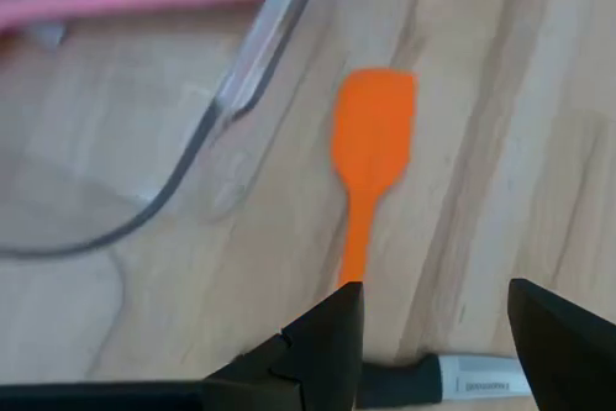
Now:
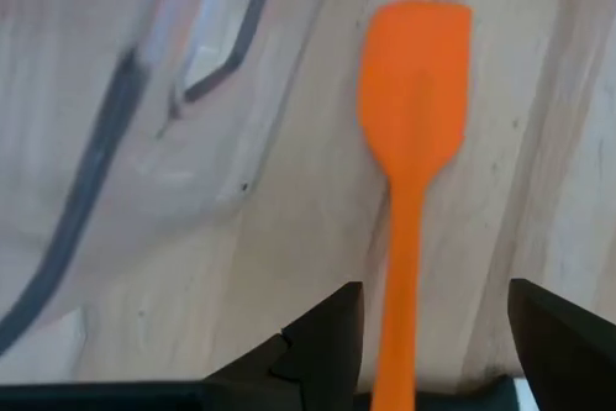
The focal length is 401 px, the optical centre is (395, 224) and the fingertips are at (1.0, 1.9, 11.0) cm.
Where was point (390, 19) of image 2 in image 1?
[359, 80]
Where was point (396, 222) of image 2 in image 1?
[351, 225]
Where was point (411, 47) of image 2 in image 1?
[370, 100]
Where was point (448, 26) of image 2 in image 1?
[398, 87]
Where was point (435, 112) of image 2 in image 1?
[385, 147]
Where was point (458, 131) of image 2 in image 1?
[402, 161]
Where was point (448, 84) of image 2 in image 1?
[396, 128]
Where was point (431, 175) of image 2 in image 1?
[380, 192]
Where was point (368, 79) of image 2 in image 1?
[338, 122]
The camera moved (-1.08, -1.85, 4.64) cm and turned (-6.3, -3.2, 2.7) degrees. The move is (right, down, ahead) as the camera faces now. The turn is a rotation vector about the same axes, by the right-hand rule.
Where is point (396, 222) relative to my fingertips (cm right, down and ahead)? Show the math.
Same point in image 1: (351, 225)
Lens distortion: small
Corrected for the turn = (351, 225) rotated by (6.3, 3.2, -2.7) degrees = (372, 182)
Shift in y = 182 - 222 = -40 px
Pixels from centre = 182 - 224 = -42 px
Depth = (focal length * move down - pixels from centre * move ahead) / shift = (401 * (-1.85) - (-42) * 4.64) / (-40) = (-741.85 - (-194.88)) / (-40) = -546.97 / (-40) = 13.7 cm
Right of the camera = (x - centre x) * depth / focal length = (396 - 395) * 13.7 / 401 = 0.0 cm
Down from the camera = (y - centre y) * depth / focal length = (222 - 224) * 13.7 / 401 = -0.1 cm
Offset = (right, down, depth) - fingertips = (0.0, -0.1, 13.7) - (1.0, 1.9, 11.0) = (-1.0, -2.0, 2.7) cm
Would the fingertips close on that exact spot? no
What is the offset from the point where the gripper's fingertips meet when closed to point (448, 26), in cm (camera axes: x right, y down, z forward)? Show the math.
Same point in image 1: (398, 87)
Lens distortion: small
Corrected for the turn = (398, 87) rotated by (6.3, 3.2, -2.7) degrees = (413, 35)
Shift in x = 413 - 448 = -35 px
Pixels from centre = 413 - 395 = 18 px
Depth = (focal length * move right - pixels from centre * move ahead) / shift = (401 * (-1.08) - 18 * 4.64) / (-35) = (-433.08 - 83.52) / (-35) = -516.6 / (-35) = 14.8 cm
Right of the camera = (x - centre x) * depth / focal length = (448 - 395) * 14.8 / 401 = 2.0 cm
Down from the camera = (y - centre y) * depth / focal length = (26 - 224) * 14.8 / 401 = -7.3 cm
Offset = (right, down, depth) - fingertips = (2.0, -7.3, 14.8) - (1.0, 1.9, 11.0) = (1.0, -9.2, 3.8) cm
Would the fingertips close on that exact spot? no
